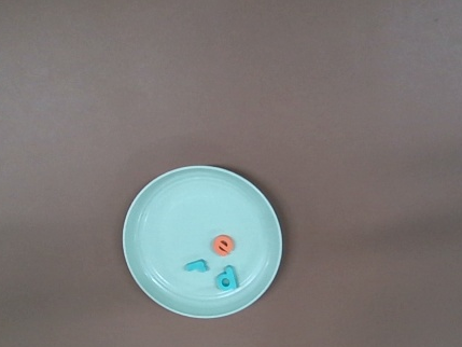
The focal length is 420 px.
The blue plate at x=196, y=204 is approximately 19.9 centimetres in width.
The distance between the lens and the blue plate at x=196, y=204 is 52.4 centimetres.
